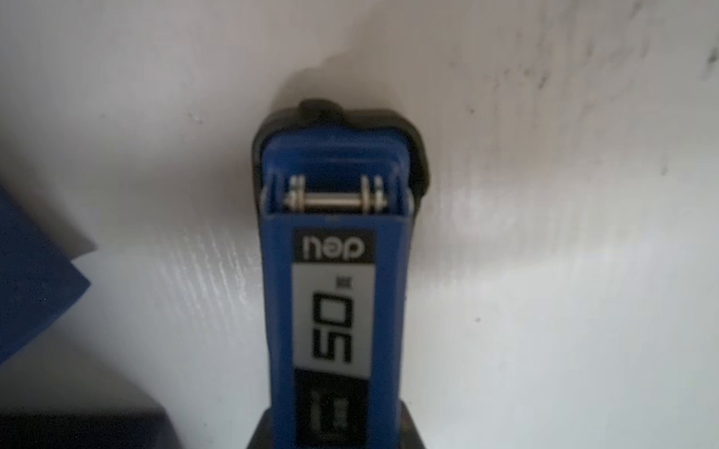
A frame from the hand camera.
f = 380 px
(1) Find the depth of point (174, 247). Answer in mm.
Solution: 100 millimetres.
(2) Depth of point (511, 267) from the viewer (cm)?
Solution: 11.3 centimetres.
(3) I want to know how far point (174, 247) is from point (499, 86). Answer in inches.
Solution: 3.6 inches.
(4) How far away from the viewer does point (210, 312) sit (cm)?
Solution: 11.2 centimetres.
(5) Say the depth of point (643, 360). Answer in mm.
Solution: 134 millimetres.
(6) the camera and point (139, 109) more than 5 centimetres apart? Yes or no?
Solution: Yes.
